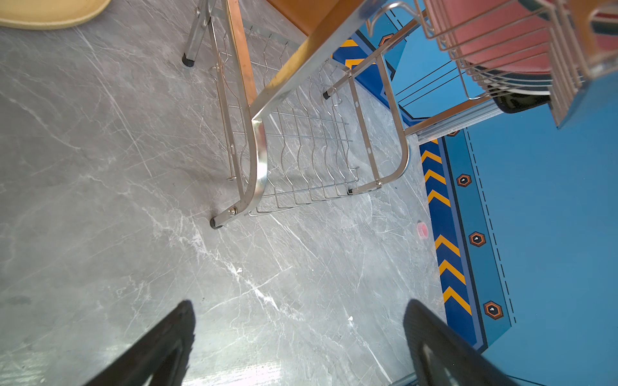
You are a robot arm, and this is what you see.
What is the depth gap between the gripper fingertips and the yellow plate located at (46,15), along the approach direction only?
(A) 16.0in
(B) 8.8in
(B) 8.8in
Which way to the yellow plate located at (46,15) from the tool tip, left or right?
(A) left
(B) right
(A) left
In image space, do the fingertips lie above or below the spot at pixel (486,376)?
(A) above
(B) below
(A) above
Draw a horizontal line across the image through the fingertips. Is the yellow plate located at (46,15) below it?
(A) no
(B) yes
(A) no
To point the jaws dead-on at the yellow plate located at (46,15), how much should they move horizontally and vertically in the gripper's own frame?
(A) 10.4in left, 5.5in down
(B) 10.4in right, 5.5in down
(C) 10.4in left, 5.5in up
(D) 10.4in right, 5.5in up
(C) 10.4in left, 5.5in up
